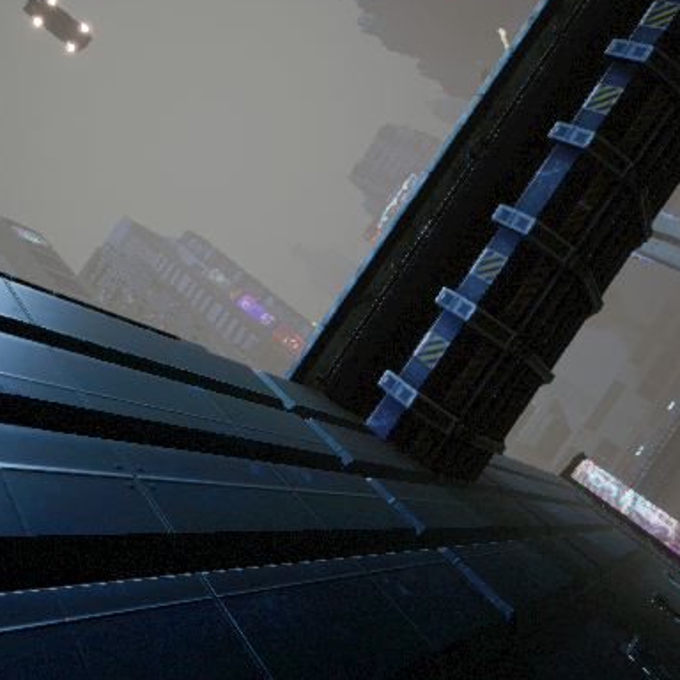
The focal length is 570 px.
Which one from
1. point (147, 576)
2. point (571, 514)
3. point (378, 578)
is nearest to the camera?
point (147, 576)

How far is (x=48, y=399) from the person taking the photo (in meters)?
3.03

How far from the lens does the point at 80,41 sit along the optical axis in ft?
114

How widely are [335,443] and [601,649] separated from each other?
3.53m

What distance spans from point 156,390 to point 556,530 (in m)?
9.28

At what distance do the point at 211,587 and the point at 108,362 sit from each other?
222 cm

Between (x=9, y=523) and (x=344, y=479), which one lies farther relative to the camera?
(x=344, y=479)

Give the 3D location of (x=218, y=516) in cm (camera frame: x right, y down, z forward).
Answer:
(-67, 92, 318)

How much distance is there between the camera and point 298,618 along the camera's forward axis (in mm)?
2859

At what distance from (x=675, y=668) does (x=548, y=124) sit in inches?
282

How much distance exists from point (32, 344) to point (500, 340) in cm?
567

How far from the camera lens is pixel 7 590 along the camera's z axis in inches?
81.5

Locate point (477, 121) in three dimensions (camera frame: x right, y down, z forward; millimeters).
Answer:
(1901, -3088, 7717)

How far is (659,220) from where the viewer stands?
1132 inches

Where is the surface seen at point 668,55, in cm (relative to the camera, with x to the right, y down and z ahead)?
(429, -376, 729)

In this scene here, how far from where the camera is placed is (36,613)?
187 centimetres

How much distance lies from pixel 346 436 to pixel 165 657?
15.4 feet

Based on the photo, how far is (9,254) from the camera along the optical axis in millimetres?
67501

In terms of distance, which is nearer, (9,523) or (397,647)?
(9,523)

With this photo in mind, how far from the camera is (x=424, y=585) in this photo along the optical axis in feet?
14.1

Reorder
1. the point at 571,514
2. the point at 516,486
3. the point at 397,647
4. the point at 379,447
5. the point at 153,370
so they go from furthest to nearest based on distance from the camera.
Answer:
1. the point at 571,514
2. the point at 516,486
3. the point at 379,447
4. the point at 153,370
5. the point at 397,647

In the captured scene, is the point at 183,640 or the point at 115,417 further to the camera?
the point at 115,417

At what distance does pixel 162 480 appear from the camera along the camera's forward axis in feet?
10.2
